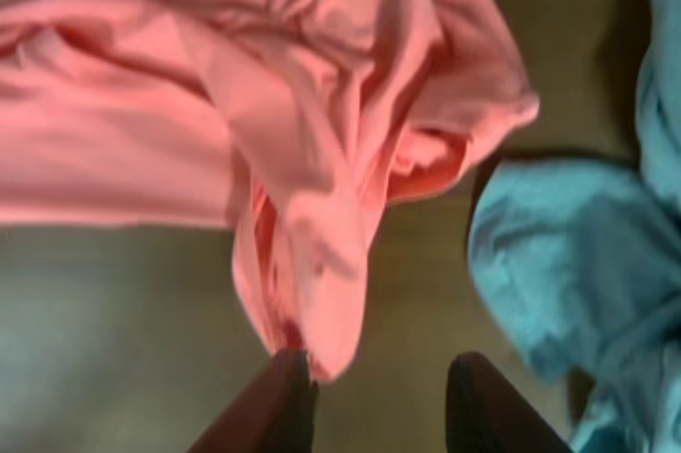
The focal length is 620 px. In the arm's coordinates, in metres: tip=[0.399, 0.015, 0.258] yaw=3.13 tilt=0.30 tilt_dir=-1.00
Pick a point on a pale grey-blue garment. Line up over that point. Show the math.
Pale grey-blue garment: pixel (657, 278)
Spot straight below the gripper: (457, 142)
Error right in the image ≈ 0.106 m
Error up in the image ≈ -0.069 m
Image right, in the arm's axes = (cos(yaw), sin(yaw)) = (cos(3.13), sin(3.13)) = (-1.000, 0.012)
Image up, in the arm's axes = (-sin(yaw), cos(yaw)) = (-0.012, -1.000)
Move = error right × image right + error up × image up = 0.106 × (-1.000, 0.012) + (-0.069) × (-0.012, -1.000) = (-0.105, 0.070) m
Goal = tip + move = (0.399, 0.015) + (-0.105, 0.070) = (0.294, 0.085) m
Length of the move = √((-0.105)² + 0.070²) = 0.126 m
Lined up before the move (within 0.02 m)? 0.126 ≥ 0.02, so no
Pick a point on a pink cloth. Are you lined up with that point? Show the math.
Pink cloth: pixel (134, 16)
Spot straight below the gripper: (457, 142)
Error right in the image ≈ -0.187 m
Error up in the image ≈ 0.067 m
Image right, in the arm's axes = (cos(yaw), sin(yaw)) = (cos(3.13), sin(3.13)) = (-1.000, 0.012)
Image up, in the arm's axes = (-sin(yaw), cos(yaw)) = (-0.012, -1.000)
Move = error right × image right + error up × image up = -0.187 × (-1.000, 0.012) + 0.067 × (-0.012, -1.000) = (0.186, -0.069) m
Goal = tip + move = (0.399, 0.015) + (0.186, -0.069) = (0.585, -0.054) m
Length of the move = √(0.186² + (-0.069)²) = 0.198 m
Lined up (within 0.02 m)? 0.198 ≥ 0.02, so no
